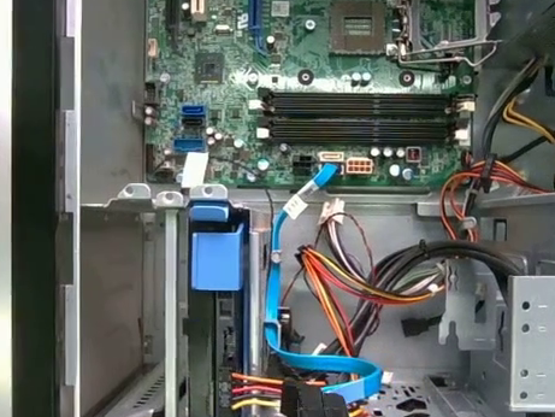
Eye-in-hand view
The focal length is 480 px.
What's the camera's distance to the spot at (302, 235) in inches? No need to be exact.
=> 14 in
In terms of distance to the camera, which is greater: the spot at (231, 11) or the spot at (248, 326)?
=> the spot at (231, 11)
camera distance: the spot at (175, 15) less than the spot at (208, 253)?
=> no
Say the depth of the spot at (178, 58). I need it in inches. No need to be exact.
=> 14 in
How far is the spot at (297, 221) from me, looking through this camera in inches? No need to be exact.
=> 14 in
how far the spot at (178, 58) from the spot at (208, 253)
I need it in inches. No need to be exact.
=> 8 in
